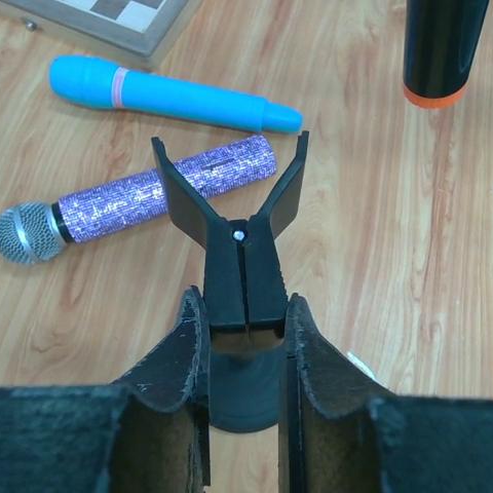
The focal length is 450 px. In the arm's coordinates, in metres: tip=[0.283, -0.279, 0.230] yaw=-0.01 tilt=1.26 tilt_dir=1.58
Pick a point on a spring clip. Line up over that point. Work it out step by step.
Spring clip: pixel (226, 275)
Where the gripper would land: (251, 302)
Gap right in the image ≈ -0.007 m
Gap up in the image ≈ 0.003 m
Image right, in the arm's axes = (cos(yaw), sin(yaw)) = (cos(-0.01), sin(-0.01)) = (1.000, -0.010)
Image up, in the arm's axes = (-sin(yaw), cos(yaw)) = (0.010, 1.000)
Move = gap right × image right + gap up × image up = -0.007 × (1.000, -0.010) + 0.003 × (0.010, 1.000) = (-0.007, 0.003) m
Goal = tip + move = (0.283, -0.279) + (-0.007, 0.003) = (0.276, -0.276) m
Distance to move = √((-0.007)² + 0.003²) = 0.008 m
Lined up to begin with (within 0.02 m)? 0.008 < 0.02, so yes
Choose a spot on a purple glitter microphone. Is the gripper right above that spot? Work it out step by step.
Purple glitter microphone: pixel (142, 195)
Where the gripper would land: (251, 302)
Gap right in the image ≈ -0.099 m
Gap up in the image ≈ 0.136 m
Image right, in the arm's axes = (cos(yaw), sin(yaw)) = (cos(-0.01), sin(-0.01)) = (1.000, -0.010)
Image up, in the arm's axes = (-sin(yaw), cos(yaw)) = (0.010, 1.000)
Move = gap right × image right + gap up × image up = -0.099 × (1.000, -0.010) + 0.136 × (0.010, 1.000) = (-0.098, 0.137) m
Goal = tip + move = (0.283, -0.279) + (-0.098, 0.137) = (0.185, -0.142) m
Distance to move = √((-0.098)² + 0.137²) = 0.168 m
Lined up (within 0.02 m)? 0.168 ≥ 0.02, so no
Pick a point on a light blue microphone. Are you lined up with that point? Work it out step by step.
Light blue microphone: pixel (172, 92)
Where the gripper would land: (251, 302)
Gap right in the image ≈ -0.083 m
Gap up in the image ≈ 0.242 m
Image right, in the arm's axes = (cos(yaw), sin(yaw)) = (cos(-0.01), sin(-0.01)) = (1.000, -0.010)
Image up, in the arm's axes = (-sin(yaw), cos(yaw)) = (0.010, 1.000)
Move = gap right × image right + gap up × image up = -0.083 × (1.000, -0.010) + 0.242 × (0.010, 1.000) = (-0.081, 0.243) m
Goal = tip + move = (0.283, -0.279) + (-0.081, 0.243) = (0.202, -0.036) m
Distance to move = √((-0.081)² + 0.243²) = 0.256 m
Lined up (within 0.02 m)? 0.256 ≥ 0.02, so no
